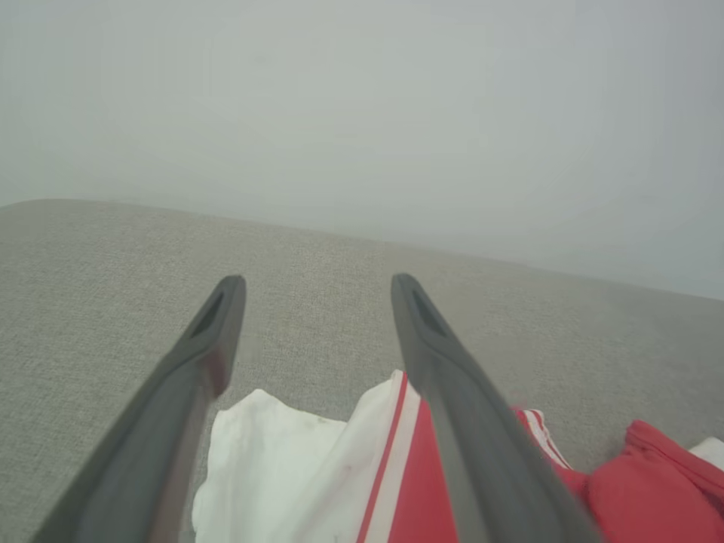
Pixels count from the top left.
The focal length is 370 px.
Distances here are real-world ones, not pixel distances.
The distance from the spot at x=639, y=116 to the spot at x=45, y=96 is eight hundred ninety millimetres.
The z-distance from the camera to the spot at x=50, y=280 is two hundred seventy-six millimetres.
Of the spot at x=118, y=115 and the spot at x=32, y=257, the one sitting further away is the spot at x=118, y=115.
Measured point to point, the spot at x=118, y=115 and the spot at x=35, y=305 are four hundred two millimetres apart.
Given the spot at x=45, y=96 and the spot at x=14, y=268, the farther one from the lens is the spot at x=45, y=96.
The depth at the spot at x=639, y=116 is five hundred fifty millimetres.
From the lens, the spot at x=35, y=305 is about two hundred fifty-two millimetres away.
